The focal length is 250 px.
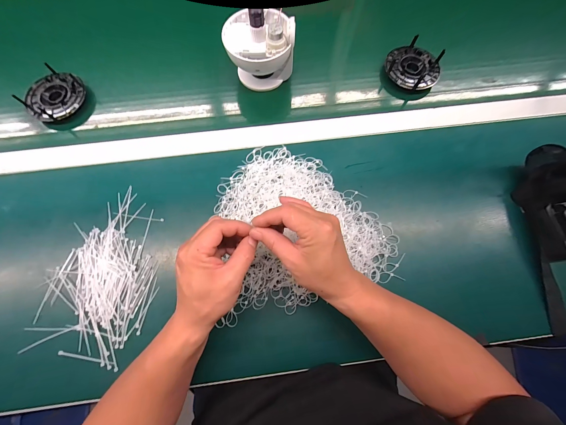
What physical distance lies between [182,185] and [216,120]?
0.15 meters

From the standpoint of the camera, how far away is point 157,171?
0.41 m

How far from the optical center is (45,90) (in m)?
0.44

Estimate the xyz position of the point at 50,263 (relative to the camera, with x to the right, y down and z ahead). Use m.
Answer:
(-0.349, 0.077, 0.368)

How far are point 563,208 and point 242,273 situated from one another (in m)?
0.45

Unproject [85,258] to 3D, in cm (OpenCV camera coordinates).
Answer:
(-29.4, 6.8, 36.5)

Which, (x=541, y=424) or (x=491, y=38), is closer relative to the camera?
(x=541, y=424)

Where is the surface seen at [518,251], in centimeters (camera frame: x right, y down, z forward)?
(35.3, 5.8, 36.7)

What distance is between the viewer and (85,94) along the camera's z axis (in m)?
0.44

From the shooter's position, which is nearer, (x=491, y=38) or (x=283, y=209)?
(x=283, y=209)

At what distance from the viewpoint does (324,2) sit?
867 mm

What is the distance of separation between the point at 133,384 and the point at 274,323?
17.1 cm

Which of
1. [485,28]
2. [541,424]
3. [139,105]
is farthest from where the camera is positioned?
[485,28]

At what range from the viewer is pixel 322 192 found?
380 mm

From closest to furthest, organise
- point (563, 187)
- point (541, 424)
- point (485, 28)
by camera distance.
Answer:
point (541, 424) < point (563, 187) < point (485, 28)

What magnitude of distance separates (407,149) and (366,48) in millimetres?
526

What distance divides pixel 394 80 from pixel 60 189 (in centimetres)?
61.1

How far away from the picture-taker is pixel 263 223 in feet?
0.88

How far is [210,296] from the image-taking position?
24.9cm

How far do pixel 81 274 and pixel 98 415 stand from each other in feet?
0.62

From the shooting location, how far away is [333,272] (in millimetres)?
243

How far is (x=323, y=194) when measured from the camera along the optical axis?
0.38 m

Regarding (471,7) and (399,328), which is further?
(471,7)
